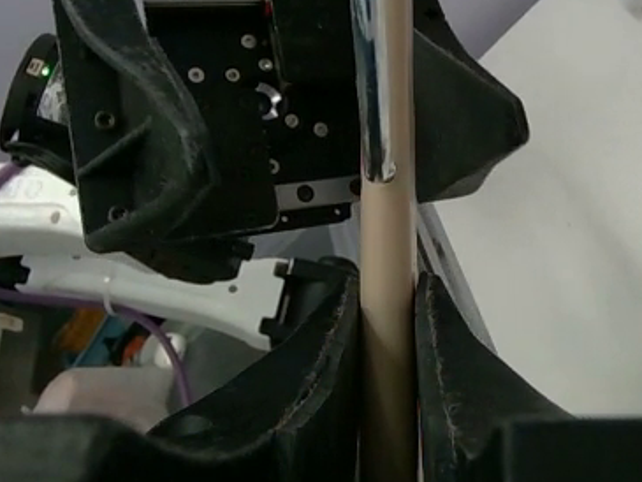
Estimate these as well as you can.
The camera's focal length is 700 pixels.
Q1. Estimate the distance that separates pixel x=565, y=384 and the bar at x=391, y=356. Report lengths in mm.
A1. 413mm

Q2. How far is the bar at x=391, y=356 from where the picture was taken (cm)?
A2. 12.8cm

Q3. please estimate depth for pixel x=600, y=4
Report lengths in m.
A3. 0.609m

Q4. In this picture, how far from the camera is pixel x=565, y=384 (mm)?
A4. 497mm

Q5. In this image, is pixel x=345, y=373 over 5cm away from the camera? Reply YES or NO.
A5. YES

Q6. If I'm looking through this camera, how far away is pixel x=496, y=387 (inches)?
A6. 3.3in

